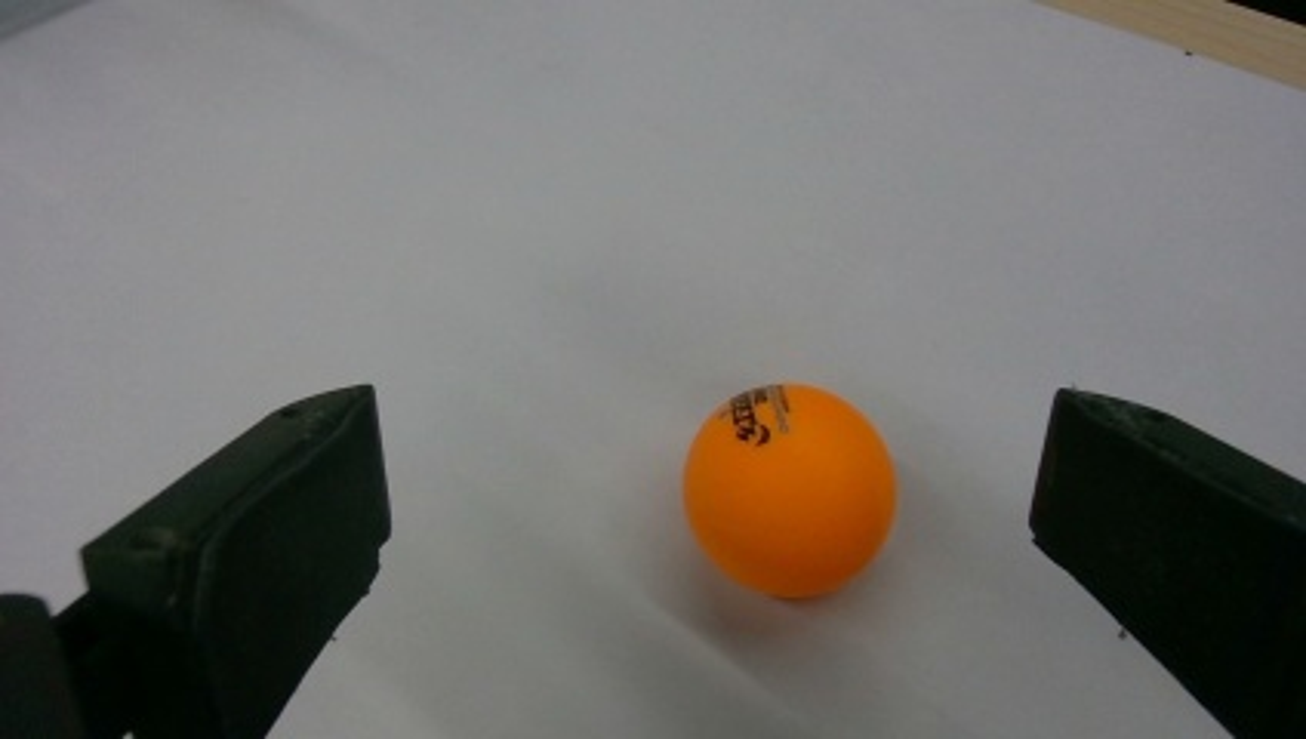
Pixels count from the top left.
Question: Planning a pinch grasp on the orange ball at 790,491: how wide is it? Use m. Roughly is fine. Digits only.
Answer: 0.04

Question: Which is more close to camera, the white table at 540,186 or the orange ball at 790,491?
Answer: orange ball

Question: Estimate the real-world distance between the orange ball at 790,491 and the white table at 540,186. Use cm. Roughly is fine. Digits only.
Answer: 13

